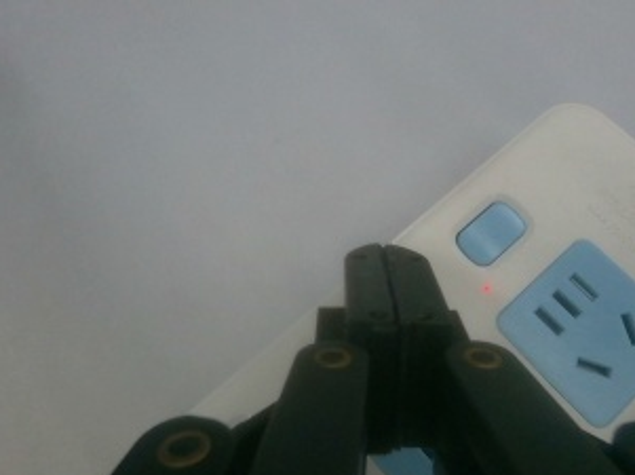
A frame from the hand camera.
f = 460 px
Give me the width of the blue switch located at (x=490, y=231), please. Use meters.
0.011 meters
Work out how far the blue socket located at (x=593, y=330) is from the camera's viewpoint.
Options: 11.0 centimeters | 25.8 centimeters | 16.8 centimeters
11.0 centimeters
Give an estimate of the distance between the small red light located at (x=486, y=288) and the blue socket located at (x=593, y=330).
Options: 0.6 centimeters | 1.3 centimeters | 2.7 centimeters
2.7 centimeters
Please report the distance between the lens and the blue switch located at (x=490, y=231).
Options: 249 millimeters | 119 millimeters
119 millimeters
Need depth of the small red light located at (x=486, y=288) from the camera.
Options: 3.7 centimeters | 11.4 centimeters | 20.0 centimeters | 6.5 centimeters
11.4 centimeters
